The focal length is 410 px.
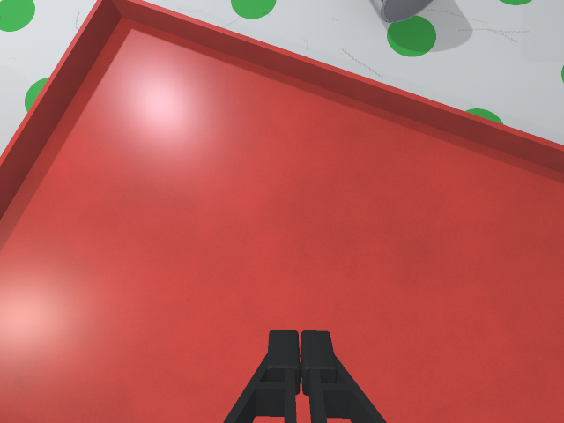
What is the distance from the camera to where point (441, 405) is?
159 mm

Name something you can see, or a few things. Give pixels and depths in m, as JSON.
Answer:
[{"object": "tray", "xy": [263, 226], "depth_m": 0.181}]

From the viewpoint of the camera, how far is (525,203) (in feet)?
0.576

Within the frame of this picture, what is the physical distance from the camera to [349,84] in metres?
0.183

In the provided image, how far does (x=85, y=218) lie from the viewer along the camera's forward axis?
0.188 metres

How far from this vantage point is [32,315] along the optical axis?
0.179 m

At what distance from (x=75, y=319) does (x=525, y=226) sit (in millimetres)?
195

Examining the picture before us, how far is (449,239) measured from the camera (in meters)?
0.174

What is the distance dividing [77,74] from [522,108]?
21.0 centimetres

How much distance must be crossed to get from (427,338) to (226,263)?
8.8 centimetres

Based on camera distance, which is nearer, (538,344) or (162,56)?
(538,344)

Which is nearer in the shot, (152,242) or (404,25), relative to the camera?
(152,242)

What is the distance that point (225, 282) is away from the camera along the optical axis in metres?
0.176

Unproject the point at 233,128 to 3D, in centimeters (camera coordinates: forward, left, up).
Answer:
(19.4, 2.2, 3.9)

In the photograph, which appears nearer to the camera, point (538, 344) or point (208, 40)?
point (538, 344)

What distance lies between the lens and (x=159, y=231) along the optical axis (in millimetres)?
184

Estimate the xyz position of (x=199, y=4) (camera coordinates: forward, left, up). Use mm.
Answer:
(216, 43, 108)

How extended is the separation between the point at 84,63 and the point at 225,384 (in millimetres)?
164
